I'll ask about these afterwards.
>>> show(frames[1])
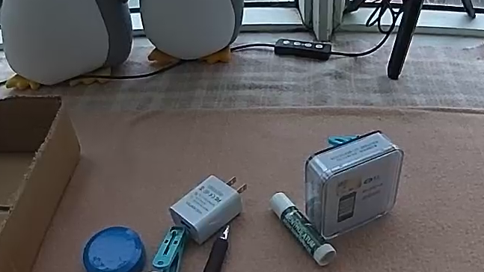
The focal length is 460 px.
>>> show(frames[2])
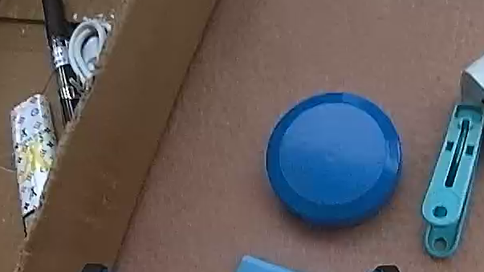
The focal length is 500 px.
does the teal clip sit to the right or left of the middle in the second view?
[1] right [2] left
1
